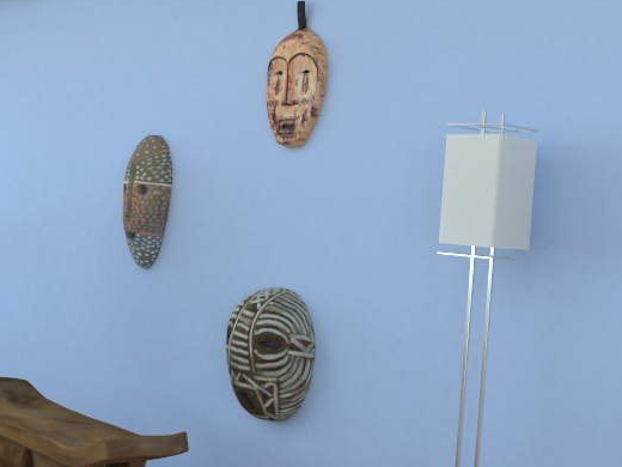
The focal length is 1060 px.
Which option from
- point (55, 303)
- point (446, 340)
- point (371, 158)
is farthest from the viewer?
point (55, 303)

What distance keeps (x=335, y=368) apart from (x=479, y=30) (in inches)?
46.4

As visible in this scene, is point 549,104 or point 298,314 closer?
point 549,104

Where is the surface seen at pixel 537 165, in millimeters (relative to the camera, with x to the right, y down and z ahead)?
(637, -192, 3049)

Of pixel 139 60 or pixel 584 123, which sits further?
pixel 139 60

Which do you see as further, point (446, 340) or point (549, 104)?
point (446, 340)

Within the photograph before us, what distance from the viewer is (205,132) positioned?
4.04 meters

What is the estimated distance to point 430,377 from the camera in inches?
129

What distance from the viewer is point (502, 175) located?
2.85 metres

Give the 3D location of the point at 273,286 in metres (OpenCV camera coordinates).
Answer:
(-0.13, 0.19, 3.75)

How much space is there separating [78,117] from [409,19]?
1845mm

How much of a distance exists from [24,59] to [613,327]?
10.5 feet

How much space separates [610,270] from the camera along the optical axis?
2888 mm

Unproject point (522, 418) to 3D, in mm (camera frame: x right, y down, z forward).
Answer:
(590, 519, 3052)

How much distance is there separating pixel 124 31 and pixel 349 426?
1976mm

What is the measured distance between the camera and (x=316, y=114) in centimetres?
363

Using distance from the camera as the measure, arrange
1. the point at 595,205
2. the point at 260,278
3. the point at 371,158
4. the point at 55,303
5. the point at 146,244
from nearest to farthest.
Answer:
the point at 595,205 → the point at 371,158 → the point at 260,278 → the point at 146,244 → the point at 55,303

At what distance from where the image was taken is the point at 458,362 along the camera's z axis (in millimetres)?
3204

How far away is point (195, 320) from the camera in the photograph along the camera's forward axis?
13.2 feet

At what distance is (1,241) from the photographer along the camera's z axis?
16.5 feet

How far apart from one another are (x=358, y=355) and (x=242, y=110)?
1.03 m

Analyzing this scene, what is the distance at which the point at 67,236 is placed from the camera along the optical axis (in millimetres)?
4653

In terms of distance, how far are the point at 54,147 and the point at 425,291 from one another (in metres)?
2.18
